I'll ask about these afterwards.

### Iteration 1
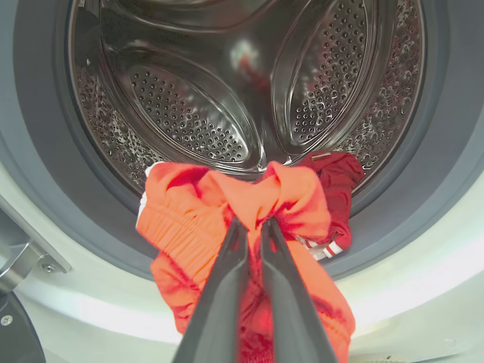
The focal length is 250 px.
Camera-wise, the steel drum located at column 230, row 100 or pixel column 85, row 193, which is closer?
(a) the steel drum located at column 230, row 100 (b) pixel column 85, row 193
(b) pixel column 85, row 193

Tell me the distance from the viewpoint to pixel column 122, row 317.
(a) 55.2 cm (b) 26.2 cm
(b) 26.2 cm

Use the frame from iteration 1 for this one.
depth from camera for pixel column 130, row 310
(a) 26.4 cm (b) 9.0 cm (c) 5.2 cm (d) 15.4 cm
(a) 26.4 cm

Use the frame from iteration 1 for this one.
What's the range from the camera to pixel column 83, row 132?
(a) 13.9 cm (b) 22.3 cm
(b) 22.3 cm


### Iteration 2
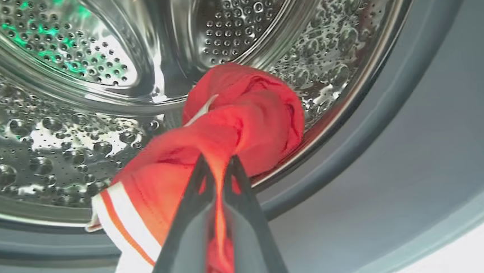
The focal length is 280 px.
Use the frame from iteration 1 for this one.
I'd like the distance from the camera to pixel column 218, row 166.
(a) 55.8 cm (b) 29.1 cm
(a) 55.8 cm

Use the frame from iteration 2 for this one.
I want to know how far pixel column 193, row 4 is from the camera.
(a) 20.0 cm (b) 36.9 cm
(b) 36.9 cm

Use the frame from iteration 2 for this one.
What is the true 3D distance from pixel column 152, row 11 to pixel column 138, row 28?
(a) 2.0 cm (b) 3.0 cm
(b) 3.0 cm

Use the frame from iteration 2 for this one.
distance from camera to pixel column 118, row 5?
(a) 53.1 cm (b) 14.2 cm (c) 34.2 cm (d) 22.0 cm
(c) 34.2 cm

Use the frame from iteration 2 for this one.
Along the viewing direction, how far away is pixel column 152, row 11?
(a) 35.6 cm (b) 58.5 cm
(a) 35.6 cm

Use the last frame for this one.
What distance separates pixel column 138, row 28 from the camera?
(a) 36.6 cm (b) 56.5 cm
(a) 36.6 cm

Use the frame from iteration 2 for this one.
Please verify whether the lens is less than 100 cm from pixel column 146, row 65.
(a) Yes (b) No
(a) Yes

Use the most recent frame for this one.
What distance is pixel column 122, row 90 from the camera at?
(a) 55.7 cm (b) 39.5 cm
(b) 39.5 cm

